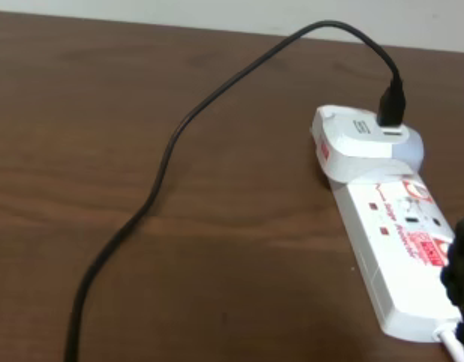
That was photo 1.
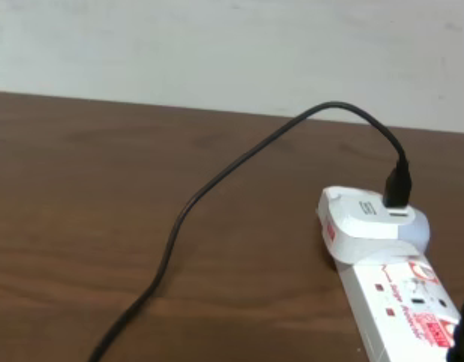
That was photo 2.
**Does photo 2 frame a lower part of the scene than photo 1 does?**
no

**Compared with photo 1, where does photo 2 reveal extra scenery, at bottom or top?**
top

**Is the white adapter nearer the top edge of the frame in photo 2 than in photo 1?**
no

